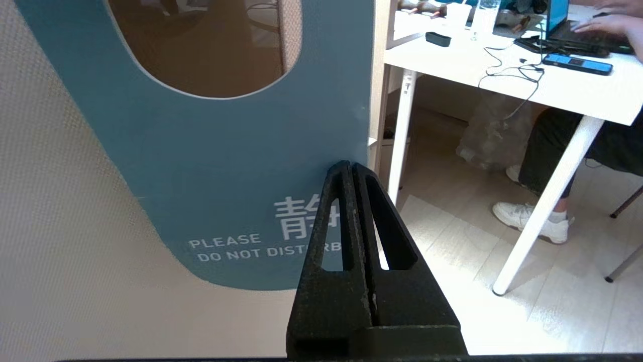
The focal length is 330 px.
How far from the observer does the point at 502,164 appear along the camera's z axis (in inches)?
64.45

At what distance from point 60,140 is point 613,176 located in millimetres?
2190

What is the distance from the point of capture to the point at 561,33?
3.324 feet

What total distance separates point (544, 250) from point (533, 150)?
0.418 metres

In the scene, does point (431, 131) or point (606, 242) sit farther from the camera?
point (431, 131)

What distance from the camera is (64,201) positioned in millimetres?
147

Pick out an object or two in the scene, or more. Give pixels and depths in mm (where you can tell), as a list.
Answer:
- sign [215, 165]
- pale door [61, 242]: 156 mm

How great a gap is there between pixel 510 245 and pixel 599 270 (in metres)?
0.310

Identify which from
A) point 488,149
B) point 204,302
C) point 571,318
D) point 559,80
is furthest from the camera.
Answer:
point 488,149

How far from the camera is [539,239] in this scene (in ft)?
4.367

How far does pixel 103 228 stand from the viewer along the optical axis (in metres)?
0.164

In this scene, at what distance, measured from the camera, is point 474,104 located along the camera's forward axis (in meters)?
1.937

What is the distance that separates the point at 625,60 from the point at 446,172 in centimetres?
87.4

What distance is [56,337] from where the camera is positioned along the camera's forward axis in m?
0.183

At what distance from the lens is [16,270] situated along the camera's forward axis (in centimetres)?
15.2

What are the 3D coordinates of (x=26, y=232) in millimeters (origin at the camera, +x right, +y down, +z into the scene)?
(-132, 18, 145)

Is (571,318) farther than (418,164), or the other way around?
(418,164)

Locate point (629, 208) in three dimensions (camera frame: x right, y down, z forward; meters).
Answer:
(1.403, 0.076, 1.463)
